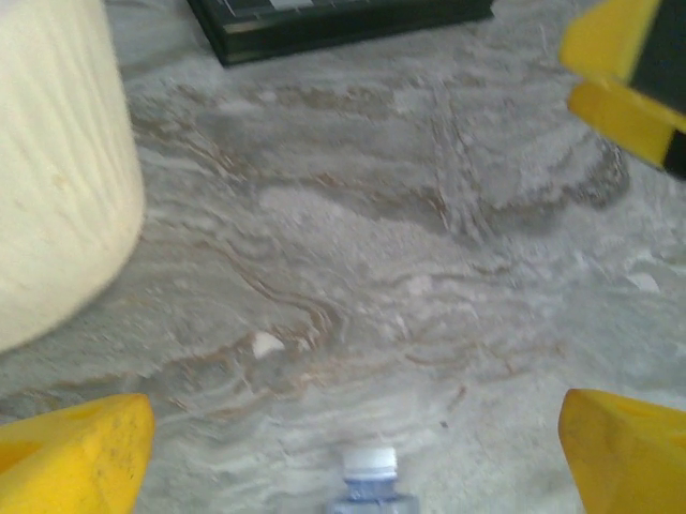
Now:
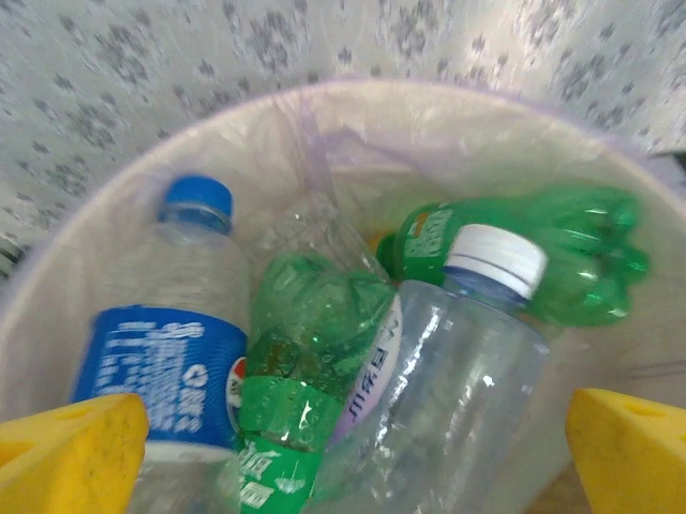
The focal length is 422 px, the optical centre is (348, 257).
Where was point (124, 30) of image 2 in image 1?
out of view
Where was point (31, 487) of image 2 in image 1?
on the gripper
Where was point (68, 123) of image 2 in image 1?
out of view
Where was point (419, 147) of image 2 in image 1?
out of view
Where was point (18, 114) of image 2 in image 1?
out of view
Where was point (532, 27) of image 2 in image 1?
out of view
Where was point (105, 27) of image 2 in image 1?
out of view
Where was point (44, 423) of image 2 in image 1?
on the gripper
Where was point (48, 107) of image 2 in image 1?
out of view
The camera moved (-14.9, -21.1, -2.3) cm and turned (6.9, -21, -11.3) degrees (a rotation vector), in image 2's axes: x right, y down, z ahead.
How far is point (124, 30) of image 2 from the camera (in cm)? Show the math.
In image 1: out of view, so can't triangulate
Depth ≈ 31.1 cm
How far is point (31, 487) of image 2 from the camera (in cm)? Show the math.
In image 1: it moves with the camera, so can't triangulate
Depth ≈ 6.2 cm
